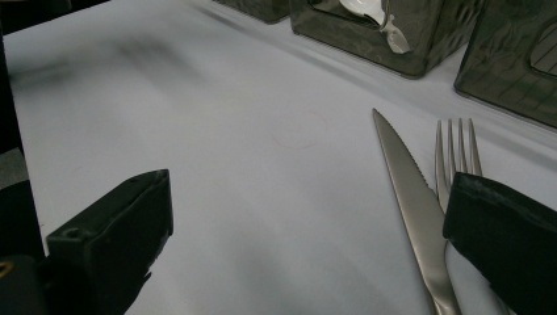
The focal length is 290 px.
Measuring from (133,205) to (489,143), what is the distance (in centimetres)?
19.3

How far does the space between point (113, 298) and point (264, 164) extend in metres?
0.135

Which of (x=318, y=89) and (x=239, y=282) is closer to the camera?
(x=239, y=282)

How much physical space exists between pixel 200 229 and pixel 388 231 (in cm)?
10.5

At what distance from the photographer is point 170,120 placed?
0.239m

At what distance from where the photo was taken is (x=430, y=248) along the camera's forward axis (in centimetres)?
13.7

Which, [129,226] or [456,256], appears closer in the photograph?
[129,226]

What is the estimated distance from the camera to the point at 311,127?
0.671ft

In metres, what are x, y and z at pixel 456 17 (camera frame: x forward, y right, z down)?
(0.203, 0.128, -0.101)

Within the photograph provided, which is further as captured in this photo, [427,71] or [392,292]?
[427,71]

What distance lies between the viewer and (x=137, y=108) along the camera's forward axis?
0.258m

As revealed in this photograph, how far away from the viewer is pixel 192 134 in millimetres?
222

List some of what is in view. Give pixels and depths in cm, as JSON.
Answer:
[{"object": "knife", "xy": [411, 190], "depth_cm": 15.8}, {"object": "fork", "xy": [443, 183], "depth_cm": 15.9}]

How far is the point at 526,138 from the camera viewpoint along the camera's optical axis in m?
0.168

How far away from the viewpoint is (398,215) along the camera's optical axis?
0.499 ft

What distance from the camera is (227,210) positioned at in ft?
0.566

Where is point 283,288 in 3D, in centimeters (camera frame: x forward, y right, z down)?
(13.9, 0.3, 6.4)

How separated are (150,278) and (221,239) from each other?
0.139 feet
